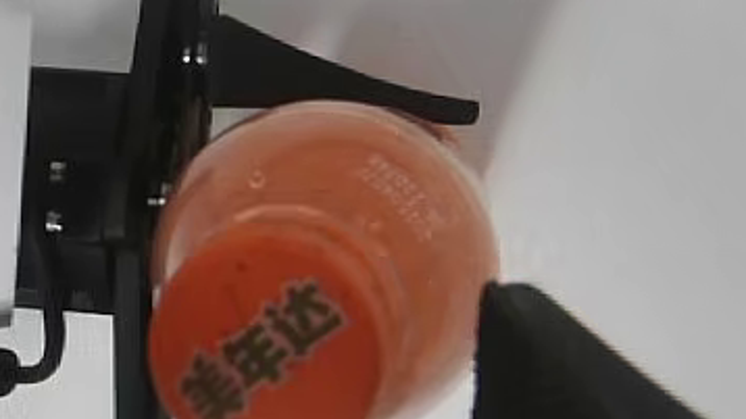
### Quick sanity check: is the bottle closer than 30 millimetres to the end effector tips? (Y/N)
Y

### Alignment to the orange cap, two components please: lateral and vertical. Answer in a sentence.
To point right at the orange cap, I need to shift 5 millimetres right and 1 millimetre up.

